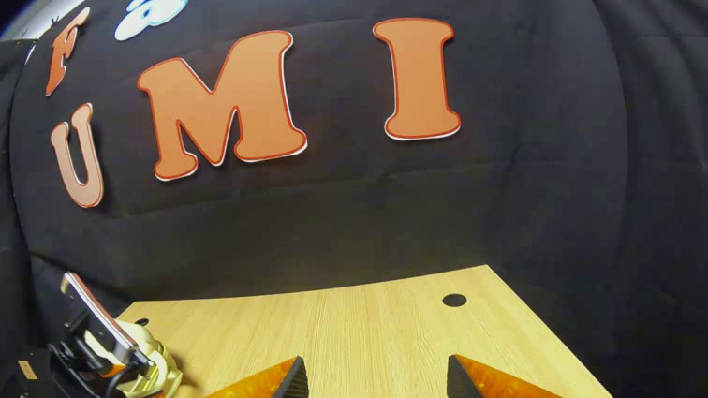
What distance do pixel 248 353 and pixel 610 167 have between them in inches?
40.67

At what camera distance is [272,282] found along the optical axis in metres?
0.711

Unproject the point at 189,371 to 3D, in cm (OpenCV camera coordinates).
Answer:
(-34.3, 37.9, 44.6)

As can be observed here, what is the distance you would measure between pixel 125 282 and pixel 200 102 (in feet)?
2.148

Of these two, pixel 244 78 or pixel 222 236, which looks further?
pixel 222 236

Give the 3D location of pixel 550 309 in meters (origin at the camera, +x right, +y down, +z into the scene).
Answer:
(0.628, 0.381, 0.751)

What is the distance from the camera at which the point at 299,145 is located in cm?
59.2

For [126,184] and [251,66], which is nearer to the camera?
[251,66]

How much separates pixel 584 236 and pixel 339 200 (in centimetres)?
69.1

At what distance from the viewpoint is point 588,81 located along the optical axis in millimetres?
529

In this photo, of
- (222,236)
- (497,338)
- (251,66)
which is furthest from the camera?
(222,236)

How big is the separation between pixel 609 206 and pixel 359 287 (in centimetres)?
76.4

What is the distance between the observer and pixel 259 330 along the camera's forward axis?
0.590 m

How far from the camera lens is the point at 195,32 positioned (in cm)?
49.8

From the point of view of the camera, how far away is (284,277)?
0.708 meters

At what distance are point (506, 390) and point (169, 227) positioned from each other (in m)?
0.764

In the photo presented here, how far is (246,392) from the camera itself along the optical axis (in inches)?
3.79

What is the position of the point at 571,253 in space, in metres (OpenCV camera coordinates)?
(0.623, 0.156, 0.686)

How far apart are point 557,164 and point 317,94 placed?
0.575m

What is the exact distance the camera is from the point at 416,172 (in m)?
0.620

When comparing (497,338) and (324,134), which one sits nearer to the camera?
(497,338)

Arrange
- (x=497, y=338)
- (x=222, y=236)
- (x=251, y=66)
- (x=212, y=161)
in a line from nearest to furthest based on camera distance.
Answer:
1. (x=497, y=338)
2. (x=251, y=66)
3. (x=212, y=161)
4. (x=222, y=236)

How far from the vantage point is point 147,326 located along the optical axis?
60.9 cm
